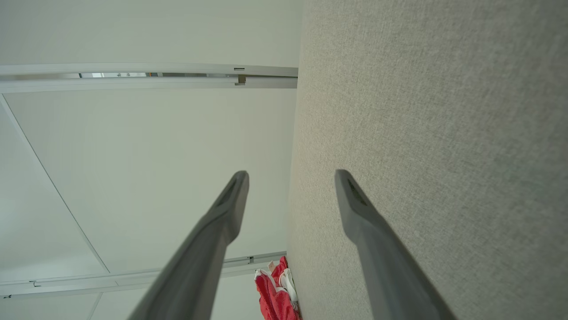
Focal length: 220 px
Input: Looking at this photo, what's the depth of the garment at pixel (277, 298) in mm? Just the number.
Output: 544
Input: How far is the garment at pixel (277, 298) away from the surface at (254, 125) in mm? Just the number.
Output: 596
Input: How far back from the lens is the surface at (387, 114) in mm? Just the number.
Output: 175
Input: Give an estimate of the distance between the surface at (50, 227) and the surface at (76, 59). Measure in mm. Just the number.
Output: 789
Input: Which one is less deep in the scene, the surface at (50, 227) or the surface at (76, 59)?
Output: surface at (76, 59)
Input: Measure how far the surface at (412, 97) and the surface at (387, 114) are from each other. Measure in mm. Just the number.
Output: 26
